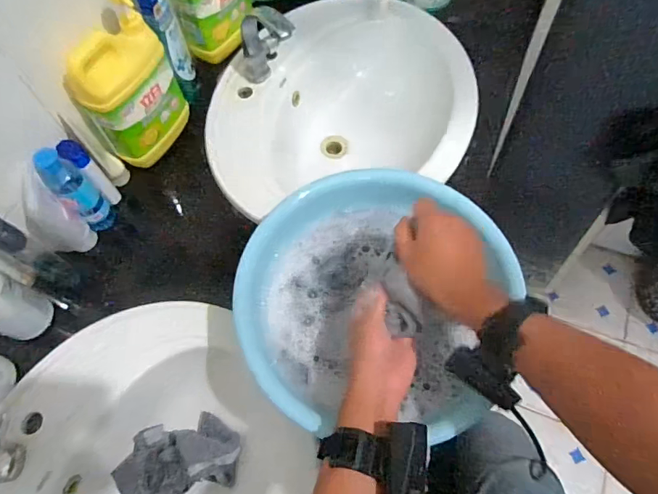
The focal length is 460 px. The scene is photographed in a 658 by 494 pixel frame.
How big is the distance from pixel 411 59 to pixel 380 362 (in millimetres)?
627

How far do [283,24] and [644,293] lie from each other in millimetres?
1298

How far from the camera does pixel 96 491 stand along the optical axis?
2.050 ft

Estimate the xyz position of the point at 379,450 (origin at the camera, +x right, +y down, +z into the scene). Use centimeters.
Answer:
(4.6, 18.5, 41.8)

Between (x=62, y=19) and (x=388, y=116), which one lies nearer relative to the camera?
(x=62, y=19)

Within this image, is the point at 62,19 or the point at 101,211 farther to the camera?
the point at 101,211

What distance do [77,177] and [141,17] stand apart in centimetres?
24.4

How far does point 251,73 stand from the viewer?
831mm

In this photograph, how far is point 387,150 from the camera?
942 millimetres

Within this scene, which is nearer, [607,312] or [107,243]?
[107,243]

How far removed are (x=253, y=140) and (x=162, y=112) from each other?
154mm

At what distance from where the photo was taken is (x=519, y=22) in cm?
88.7

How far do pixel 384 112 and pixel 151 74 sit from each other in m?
0.448

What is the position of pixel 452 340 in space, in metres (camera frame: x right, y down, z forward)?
(0.150, 0.113, 0.559)

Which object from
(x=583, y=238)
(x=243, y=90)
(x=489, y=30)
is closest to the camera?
(x=243, y=90)

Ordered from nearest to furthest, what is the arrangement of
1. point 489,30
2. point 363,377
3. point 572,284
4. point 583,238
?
1. point 363,377
2. point 489,30
3. point 583,238
4. point 572,284

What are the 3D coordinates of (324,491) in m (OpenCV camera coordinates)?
(-0.004, 0.223, 0.418)

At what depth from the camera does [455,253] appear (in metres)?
0.473

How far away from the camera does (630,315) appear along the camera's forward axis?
143.0 cm

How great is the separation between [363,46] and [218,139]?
0.344 m

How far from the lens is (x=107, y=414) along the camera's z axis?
63.8cm

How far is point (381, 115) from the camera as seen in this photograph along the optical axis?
3.031ft

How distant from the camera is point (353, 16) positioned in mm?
865
